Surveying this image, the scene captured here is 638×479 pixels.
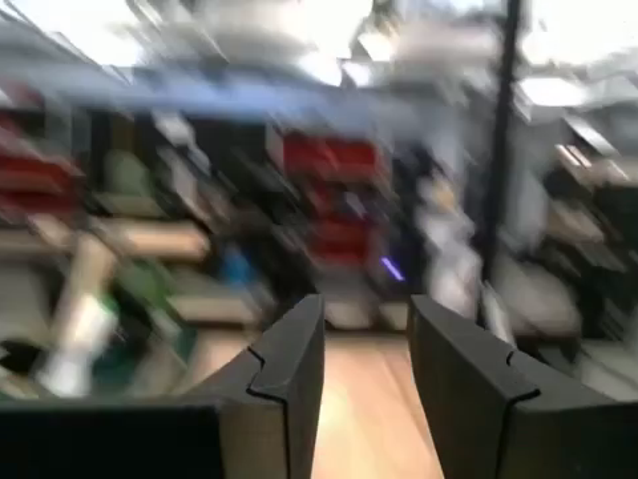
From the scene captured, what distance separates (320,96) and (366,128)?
1.780 feet

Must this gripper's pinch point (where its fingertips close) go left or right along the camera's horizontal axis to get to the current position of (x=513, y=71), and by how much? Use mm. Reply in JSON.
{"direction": "right", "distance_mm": 315}

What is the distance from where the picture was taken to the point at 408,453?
46.6 centimetres

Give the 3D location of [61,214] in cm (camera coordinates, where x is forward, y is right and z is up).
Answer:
(425.9, -252.3, 24.1)

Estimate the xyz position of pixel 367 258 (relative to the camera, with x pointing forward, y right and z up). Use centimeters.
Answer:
(433.6, 49.0, -19.5)

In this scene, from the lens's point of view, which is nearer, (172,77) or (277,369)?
(277,369)

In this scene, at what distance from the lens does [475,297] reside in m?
0.78

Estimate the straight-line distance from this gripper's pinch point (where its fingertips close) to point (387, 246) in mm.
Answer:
4226

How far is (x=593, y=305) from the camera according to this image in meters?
3.54

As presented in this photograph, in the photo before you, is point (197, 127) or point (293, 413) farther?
point (197, 127)

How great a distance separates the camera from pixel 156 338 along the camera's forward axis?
0.38m

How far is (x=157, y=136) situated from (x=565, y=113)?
385.4 cm

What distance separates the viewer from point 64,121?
425.3cm

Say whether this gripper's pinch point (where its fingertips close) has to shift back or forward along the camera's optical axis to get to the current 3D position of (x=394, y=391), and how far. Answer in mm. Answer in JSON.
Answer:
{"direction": "forward", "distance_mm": 500}

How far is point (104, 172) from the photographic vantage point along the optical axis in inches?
163.92

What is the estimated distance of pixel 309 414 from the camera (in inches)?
3.21

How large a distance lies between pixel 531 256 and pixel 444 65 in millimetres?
1933

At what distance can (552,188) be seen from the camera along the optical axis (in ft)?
12.37

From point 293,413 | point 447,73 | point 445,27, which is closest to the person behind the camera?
point 293,413

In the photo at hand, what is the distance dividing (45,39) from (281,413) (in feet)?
17.27

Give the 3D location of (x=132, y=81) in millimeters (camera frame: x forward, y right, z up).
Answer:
(4242, -1825, 1540)

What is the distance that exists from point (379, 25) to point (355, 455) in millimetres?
4020

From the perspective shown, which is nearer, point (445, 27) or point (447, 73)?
point (445, 27)

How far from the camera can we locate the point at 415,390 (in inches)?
24.32

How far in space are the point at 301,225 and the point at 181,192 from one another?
385.4 cm

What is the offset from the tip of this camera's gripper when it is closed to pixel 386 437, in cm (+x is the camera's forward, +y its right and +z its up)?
(38.7, 6.5, -21.0)

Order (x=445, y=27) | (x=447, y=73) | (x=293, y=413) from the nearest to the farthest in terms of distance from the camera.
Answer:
(x=293, y=413), (x=445, y=27), (x=447, y=73)
